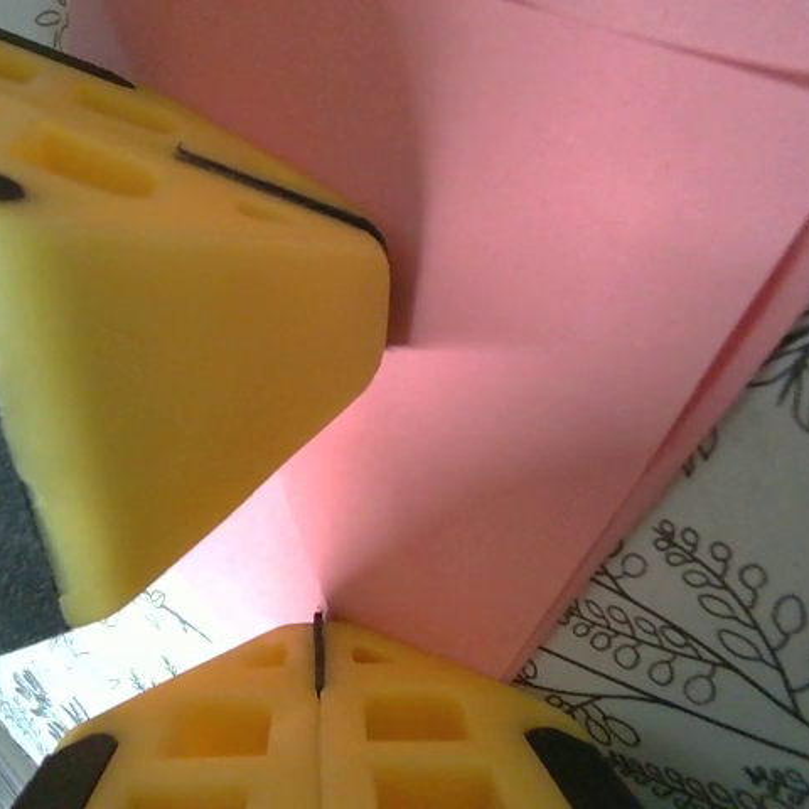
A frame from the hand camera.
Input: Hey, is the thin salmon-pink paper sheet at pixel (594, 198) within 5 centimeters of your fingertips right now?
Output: No.
